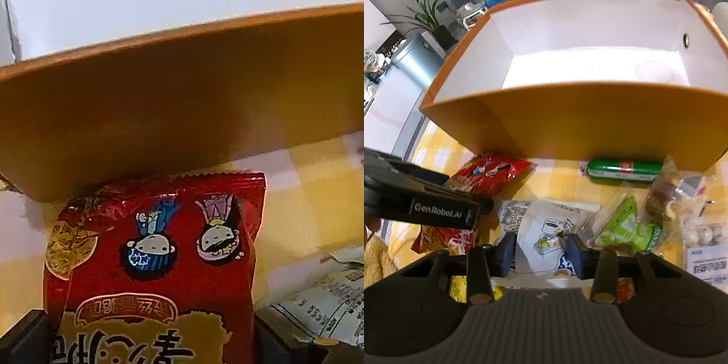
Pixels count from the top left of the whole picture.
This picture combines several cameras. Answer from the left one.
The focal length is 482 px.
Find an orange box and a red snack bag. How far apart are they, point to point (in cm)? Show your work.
Orange box: at (267, 80), depth: about 12.7 cm
Red snack bag: at (151, 293), depth: about 14.6 cm
Offset across the image: about 6.9 cm
Depth offset = 14.6 - 12.7 = 1.9 cm
Straight-line distance = sqrt(offset across the image^2 + depth offset^2) = sqrt(6.9^2 + 1.9^2) = 7.2 cm
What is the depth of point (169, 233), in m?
0.16
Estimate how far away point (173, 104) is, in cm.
13.0
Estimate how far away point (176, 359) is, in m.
0.13
